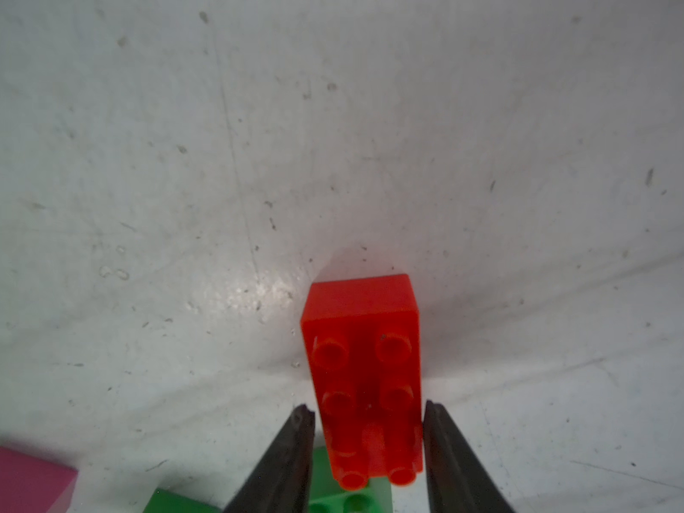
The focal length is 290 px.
Could you estimate how far the green base cube @ x=379, y=496 is from the fingertips of the gripper, in mm?
The fingertips are 38 millimetres from the green base cube @ x=379, y=496.
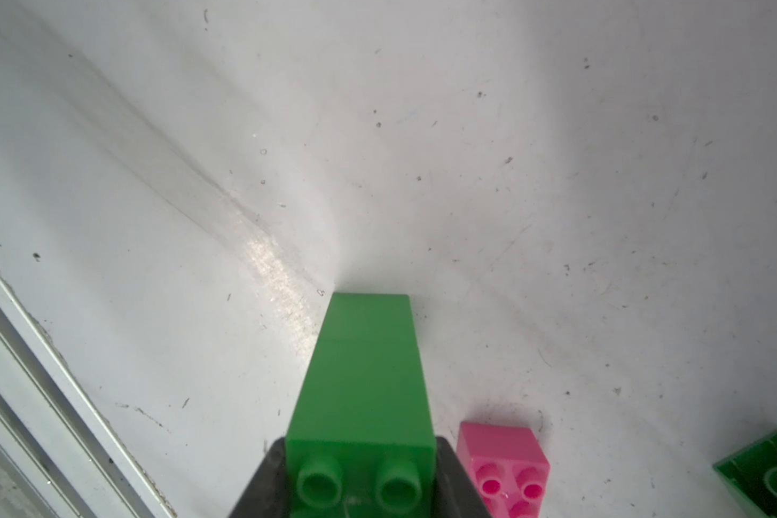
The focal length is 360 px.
Could you estimate how far the small green studded plastic cube @ x=358, y=437 is from the fingertips of the gripper, in mm?
The fingertips are 25 millimetres from the small green studded plastic cube @ x=358, y=437.
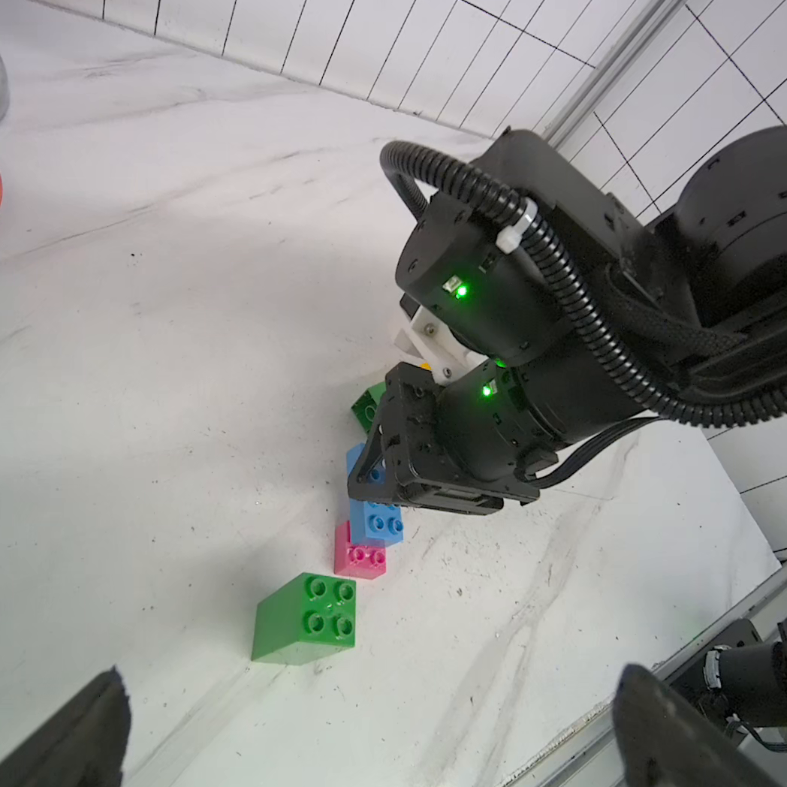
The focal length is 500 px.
Could you estimate how far the green cube @ x=308, y=614 is from the fingertips of the gripper, in mm?
The fingertips are 163 millimetres from the green cube @ x=308, y=614.
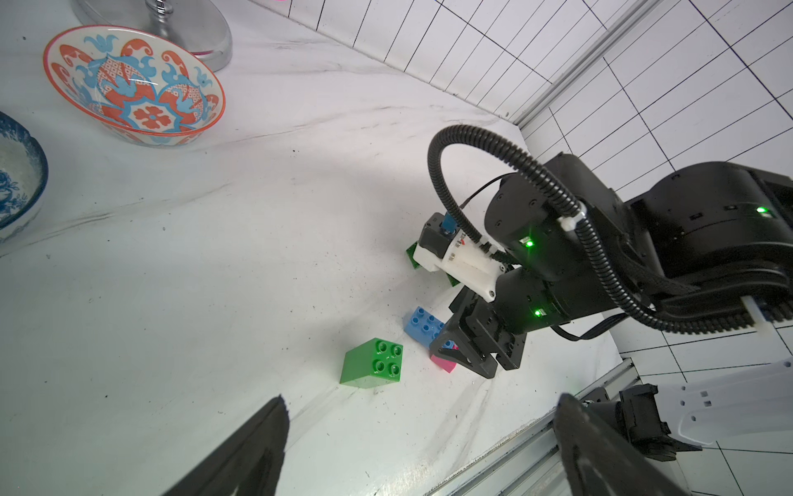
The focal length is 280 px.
Could you estimate how far the green cube @ x=373, y=362 is from the fingertips of the gripper, in mm?
The fingertips are 165 millimetres from the green cube @ x=373, y=362.
